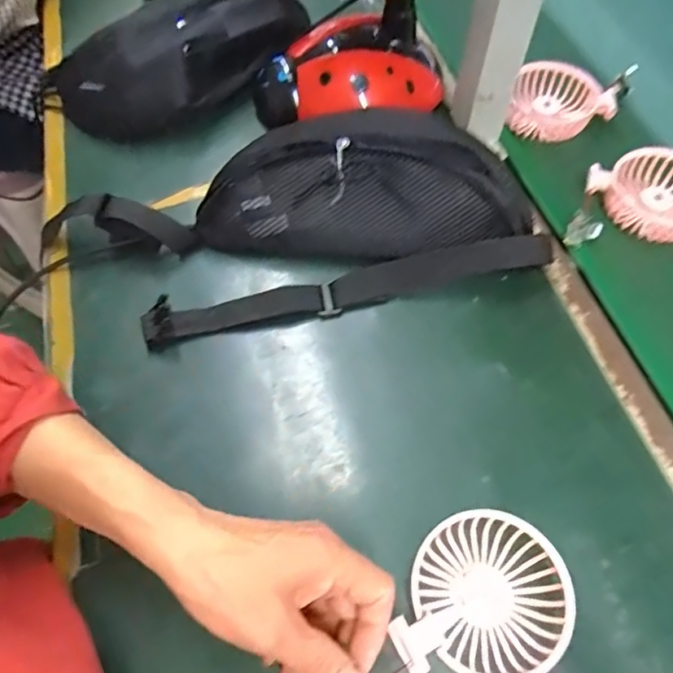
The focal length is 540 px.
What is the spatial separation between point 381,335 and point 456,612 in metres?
0.198

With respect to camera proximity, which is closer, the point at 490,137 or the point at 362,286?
the point at 362,286

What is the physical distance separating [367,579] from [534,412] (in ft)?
0.601

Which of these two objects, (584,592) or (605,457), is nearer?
(584,592)

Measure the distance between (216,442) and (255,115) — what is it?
0.349 m

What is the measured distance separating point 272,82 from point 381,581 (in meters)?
0.458

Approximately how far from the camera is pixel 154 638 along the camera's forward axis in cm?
33.4

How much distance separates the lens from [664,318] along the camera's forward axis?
2.447ft

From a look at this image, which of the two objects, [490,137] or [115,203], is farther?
[490,137]

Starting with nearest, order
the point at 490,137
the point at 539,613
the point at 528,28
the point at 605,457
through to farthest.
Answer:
the point at 539,613 < the point at 605,457 < the point at 528,28 < the point at 490,137

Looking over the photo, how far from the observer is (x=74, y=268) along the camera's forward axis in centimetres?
47.0

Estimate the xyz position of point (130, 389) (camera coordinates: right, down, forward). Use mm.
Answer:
(-160, 41, 414)

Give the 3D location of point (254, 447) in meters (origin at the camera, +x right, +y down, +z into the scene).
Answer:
(-0.060, 0.081, 0.391)

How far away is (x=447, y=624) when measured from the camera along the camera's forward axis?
1.070 ft

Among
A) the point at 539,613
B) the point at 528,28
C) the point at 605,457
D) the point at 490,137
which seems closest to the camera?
the point at 539,613

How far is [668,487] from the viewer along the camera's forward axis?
365 millimetres

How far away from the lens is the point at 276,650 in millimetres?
255

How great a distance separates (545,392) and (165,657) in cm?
31.2

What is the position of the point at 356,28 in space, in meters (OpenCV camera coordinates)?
(0.019, -0.307, 0.533)

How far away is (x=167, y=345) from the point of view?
1.398ft

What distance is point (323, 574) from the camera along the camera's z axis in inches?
10.62

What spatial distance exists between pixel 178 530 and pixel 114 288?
264mm

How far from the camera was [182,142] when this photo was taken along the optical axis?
0.553 m
